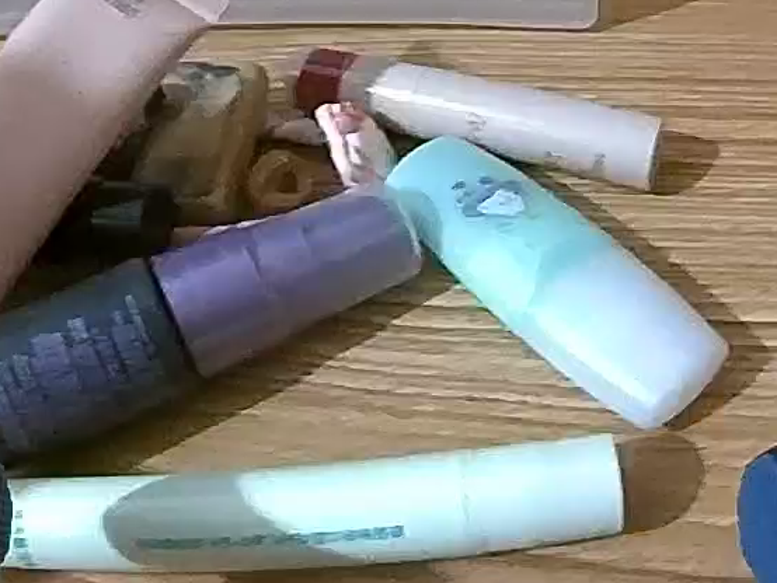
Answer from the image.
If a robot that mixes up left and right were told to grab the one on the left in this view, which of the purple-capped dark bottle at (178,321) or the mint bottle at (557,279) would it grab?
the mint bottle
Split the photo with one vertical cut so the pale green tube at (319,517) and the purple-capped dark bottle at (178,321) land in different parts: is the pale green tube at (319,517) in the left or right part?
right
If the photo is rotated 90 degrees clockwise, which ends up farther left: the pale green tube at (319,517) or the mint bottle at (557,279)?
the pale green tube
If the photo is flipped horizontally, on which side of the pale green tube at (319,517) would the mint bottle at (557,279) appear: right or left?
left
